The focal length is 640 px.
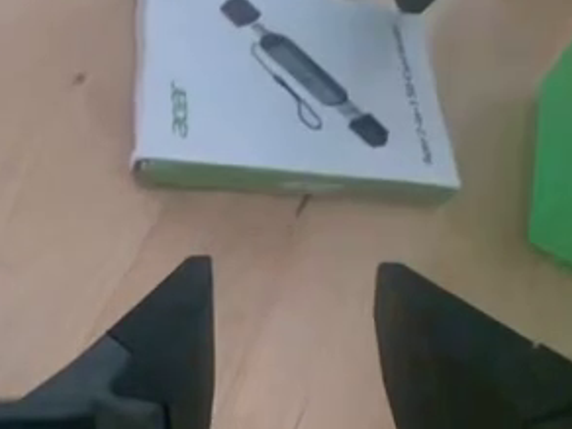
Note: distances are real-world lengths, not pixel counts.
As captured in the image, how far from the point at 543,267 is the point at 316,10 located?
0.441 ft

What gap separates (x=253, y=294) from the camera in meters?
0.200

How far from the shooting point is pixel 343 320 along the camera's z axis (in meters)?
0.210

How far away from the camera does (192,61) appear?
208 millimetres

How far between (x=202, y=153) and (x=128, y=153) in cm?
2.5

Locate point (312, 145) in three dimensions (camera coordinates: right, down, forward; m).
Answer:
(0.009, -0.023, 0.215)

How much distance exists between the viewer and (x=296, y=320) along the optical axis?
0.203m

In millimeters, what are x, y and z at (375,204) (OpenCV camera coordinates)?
(32, -4, 235)

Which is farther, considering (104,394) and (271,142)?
(271,142)

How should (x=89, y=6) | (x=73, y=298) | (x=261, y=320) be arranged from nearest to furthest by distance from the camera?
(x=73, y=298)
(x=261, y=320)
(x=89, y=6)

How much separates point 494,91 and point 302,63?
0.351 feet

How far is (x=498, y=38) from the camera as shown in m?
0.307

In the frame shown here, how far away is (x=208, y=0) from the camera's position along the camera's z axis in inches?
8.71

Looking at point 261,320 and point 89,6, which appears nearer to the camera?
point 261,320

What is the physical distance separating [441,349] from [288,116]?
0.480 feet

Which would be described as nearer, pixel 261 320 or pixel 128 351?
pixel 128 351

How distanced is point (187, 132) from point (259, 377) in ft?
0.257

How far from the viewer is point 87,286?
0.588ft

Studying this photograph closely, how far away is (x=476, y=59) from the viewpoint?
0.961 ft

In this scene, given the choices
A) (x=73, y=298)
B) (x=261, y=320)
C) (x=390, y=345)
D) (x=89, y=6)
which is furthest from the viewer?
(x=89, y=6)

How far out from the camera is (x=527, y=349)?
3.02 inches

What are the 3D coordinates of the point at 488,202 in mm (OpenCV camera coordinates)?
(81, -5, 259)

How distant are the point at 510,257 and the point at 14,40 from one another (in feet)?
0.646
